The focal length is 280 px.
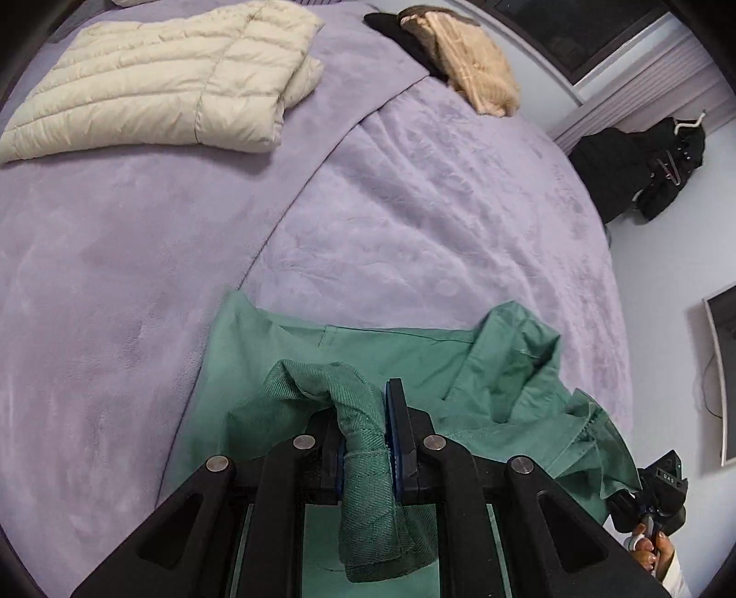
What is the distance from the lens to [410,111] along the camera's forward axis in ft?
1.337

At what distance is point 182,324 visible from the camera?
16.7 cm

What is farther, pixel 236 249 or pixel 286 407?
pixel 236 249

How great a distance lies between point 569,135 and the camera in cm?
107.2

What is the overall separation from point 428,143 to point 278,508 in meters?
0.487

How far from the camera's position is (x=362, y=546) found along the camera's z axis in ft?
0.186

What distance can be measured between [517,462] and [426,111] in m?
0.579

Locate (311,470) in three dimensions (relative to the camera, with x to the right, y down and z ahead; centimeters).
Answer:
(-1.7, 4.5, 7.0)

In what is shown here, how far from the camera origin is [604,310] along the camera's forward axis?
492mm

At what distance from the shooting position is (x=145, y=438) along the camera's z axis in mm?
132

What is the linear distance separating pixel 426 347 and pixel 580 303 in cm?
42.7

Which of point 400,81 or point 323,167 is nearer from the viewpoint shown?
point 323,167

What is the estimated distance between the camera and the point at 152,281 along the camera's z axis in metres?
0.158

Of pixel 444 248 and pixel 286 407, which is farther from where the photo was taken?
pixel 444 248

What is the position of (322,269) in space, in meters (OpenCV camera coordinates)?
(-0.041, -0.037, 0.240)

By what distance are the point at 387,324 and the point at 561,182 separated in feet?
2.817

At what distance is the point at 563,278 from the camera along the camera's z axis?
44.1 cm

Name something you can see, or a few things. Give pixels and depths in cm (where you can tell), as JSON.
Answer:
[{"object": "lilac bed blanket", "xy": [137, 275], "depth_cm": 15.1}, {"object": "black garment", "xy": [405, 36]}, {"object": "green cotton garment", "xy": [395, 354], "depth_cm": 23.4}, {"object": "tan knit sweater", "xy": [478, 69]}, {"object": "folded cream puffer jacket", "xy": [161, 77]}]
